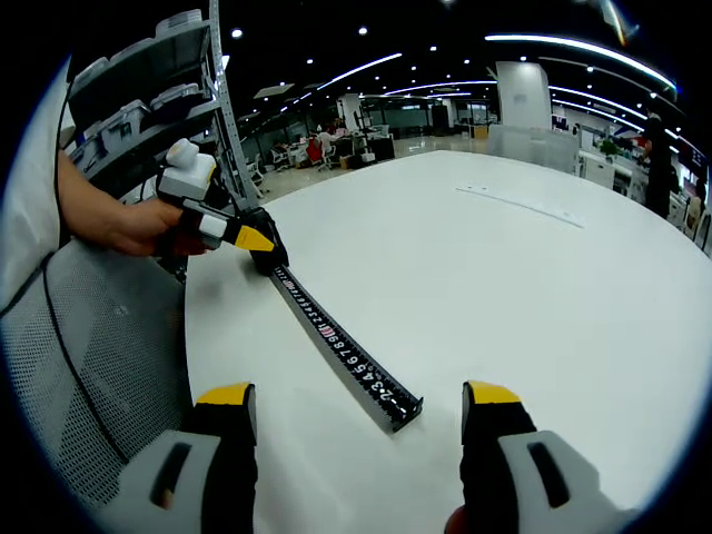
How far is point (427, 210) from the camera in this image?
0.402m

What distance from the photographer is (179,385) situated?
18.6 centimetres

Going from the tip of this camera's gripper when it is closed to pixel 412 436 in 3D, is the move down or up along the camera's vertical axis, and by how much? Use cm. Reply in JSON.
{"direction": "down", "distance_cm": 4.4}

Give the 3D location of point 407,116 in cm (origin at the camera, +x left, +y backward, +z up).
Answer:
(-128.5, -524.9, 430.6)

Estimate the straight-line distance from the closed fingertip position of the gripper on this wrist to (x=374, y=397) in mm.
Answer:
25

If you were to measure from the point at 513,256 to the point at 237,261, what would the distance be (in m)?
0.427

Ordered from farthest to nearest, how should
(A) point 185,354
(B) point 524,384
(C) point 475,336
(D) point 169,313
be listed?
1. (D) point 169,313
2. (A) point 185,354
3. (C) point 475,336
4. (B) point 524,384

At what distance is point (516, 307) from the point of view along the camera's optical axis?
7.58 inches

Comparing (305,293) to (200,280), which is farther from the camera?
(200,280)

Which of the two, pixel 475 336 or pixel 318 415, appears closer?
pixel 318 415

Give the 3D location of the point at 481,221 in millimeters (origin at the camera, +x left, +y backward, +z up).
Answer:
(-197, -341, 86)

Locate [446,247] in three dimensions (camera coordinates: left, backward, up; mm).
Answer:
(-114, -296, 36)

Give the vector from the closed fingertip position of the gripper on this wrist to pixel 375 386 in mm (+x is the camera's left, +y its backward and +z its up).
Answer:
(-6, -23, -15)

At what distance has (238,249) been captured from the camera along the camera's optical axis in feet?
1.359

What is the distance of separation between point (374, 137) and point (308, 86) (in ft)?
8.036

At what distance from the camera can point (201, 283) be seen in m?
0.339

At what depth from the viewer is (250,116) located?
4.755m

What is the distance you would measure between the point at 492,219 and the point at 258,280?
1.241ft

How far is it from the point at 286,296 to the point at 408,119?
672.8cm

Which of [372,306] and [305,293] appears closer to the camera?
[372,306]

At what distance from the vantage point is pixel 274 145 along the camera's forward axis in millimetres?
5274

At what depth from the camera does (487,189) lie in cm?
46.7

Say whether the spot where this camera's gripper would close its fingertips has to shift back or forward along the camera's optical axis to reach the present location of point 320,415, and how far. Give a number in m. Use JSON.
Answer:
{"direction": "forward", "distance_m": 0.022}

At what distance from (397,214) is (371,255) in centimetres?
13.9

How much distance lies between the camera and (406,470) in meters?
0.106

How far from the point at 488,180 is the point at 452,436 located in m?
0.608

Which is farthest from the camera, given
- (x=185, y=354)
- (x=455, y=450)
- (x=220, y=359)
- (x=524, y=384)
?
(x=185, y=354)
